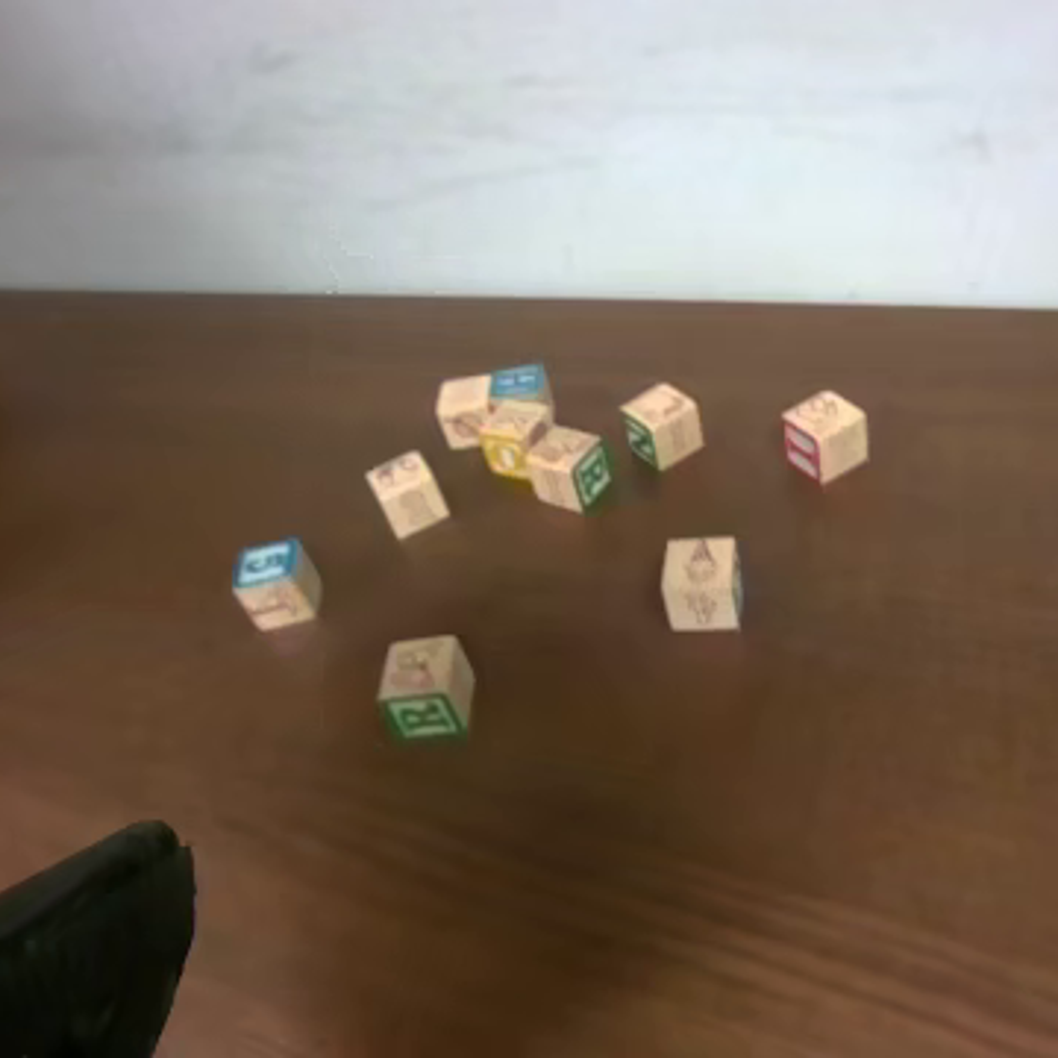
**Measure the width of the block at (424, 695) from the image. Give it in centimetres.**
3.9 cm

